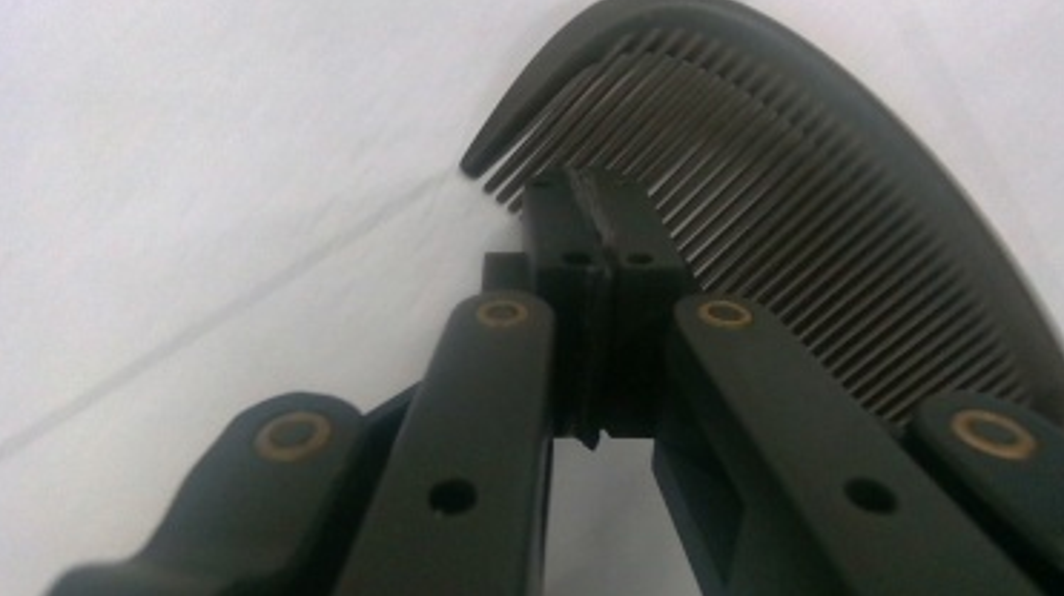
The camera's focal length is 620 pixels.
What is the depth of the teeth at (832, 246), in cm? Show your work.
True size ≈ 8.4 cm
Endpoints: (561, 93), (1005, 344)
Size in the image = sqrt((1005 - 561)^2 + (344 - 93)^2) = 510 px
Distance from the camera = focal length * true size / size in the image = 620 * 8.4 / 510 = 10.2 cm
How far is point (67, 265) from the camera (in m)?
0.103
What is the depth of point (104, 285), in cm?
10.4
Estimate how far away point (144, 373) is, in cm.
10.5
